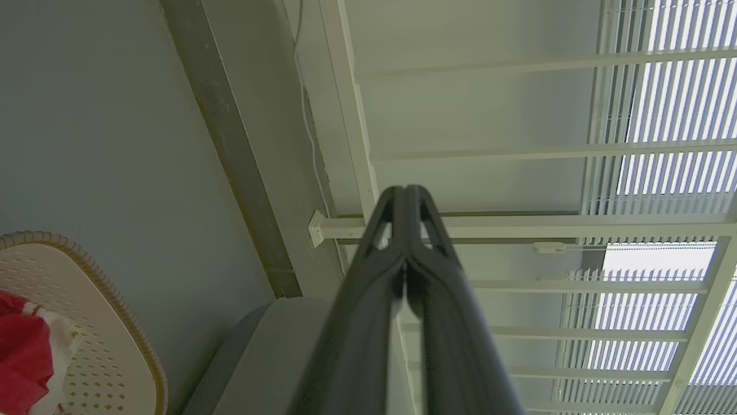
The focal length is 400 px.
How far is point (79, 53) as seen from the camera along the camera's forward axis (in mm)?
506

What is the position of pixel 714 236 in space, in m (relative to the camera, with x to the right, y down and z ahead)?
(0.779, 0.067, 0.842)

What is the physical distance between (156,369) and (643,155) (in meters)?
0.985

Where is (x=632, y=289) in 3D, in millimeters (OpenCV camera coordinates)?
(704, 219, 1033)

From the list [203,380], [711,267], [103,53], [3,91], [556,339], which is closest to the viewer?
[3,91]

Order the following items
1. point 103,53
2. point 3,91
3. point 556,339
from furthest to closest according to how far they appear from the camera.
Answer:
point 556,339
point 103,53
point 3,91

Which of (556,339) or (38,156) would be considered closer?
(38,156)

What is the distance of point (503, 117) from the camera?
3.330ft

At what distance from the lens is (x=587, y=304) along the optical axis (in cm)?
111.8

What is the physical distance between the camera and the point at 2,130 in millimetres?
423

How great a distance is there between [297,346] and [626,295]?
0.917 m

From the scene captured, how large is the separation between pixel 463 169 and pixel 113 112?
0.839 metres

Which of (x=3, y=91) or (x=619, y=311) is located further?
(x=619, y=311)

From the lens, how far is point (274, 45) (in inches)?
34.12

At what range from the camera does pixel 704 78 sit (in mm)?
718

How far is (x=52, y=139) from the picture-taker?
47.8 centimetres

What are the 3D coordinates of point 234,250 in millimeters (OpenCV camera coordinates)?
(-277, 88, 845)

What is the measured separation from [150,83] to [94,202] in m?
0.208

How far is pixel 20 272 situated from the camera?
1.232ft

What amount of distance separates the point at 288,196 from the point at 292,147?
119 millimetres

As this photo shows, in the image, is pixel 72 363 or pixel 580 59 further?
pixel 580 59

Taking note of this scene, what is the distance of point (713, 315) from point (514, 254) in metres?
0.520

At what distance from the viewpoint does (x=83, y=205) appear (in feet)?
1.706
